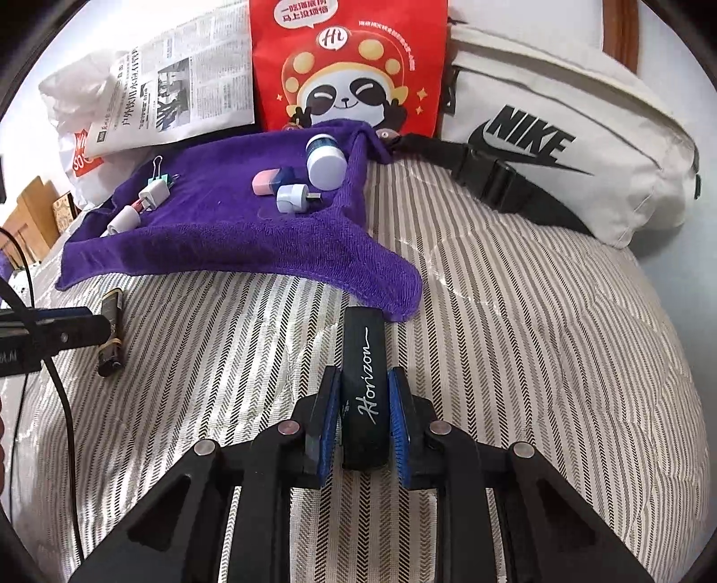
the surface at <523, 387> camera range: 12 cm.
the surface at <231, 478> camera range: 6 cm.
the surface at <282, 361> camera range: 13 cm.
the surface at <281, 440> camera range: 7 cm.
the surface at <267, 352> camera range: 14 cm.
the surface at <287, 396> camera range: 12 cm.
